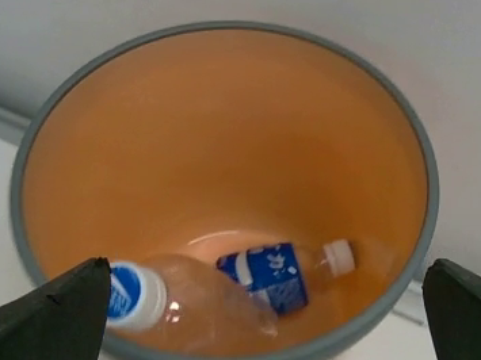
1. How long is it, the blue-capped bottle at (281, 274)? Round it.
0.10 m
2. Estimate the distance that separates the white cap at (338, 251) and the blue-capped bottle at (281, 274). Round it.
0.06 m
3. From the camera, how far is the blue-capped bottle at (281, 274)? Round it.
0.44 m
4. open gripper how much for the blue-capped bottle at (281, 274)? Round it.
0.06 m
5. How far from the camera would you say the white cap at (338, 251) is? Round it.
0.47 m
